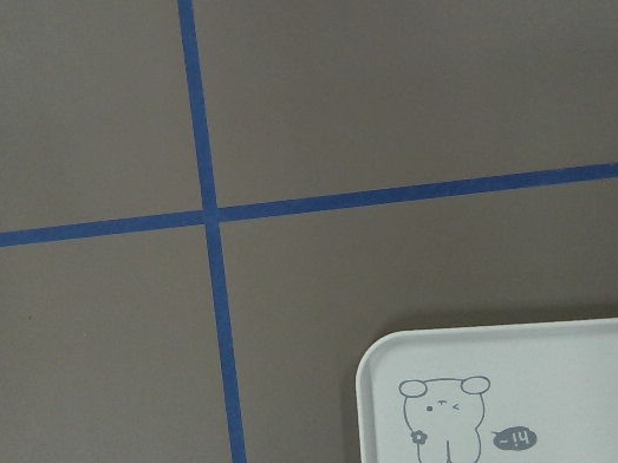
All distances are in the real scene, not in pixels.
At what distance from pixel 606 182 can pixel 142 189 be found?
1.012 ft

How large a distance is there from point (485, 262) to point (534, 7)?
171 millimetres

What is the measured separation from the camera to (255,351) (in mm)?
370

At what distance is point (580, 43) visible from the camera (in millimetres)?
367

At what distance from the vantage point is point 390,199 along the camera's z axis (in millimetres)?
369

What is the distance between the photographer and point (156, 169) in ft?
1.213

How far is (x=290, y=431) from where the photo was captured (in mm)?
369

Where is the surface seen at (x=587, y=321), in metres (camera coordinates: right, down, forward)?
(0.179, 0.058, 0.357)

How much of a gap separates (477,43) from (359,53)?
3.06 inches

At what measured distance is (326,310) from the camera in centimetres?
36.9

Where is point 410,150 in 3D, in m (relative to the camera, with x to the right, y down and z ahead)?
(0.067, -0.054, 0.368)

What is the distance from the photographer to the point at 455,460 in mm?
365

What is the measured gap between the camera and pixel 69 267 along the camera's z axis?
371 millimetres

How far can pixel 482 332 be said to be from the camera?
36.1cm

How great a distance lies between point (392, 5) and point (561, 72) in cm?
11.9

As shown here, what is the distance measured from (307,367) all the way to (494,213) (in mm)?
162

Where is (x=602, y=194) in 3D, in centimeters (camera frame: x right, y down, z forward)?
(19.3, -2.4, 36.7)

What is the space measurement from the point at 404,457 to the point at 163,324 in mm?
184
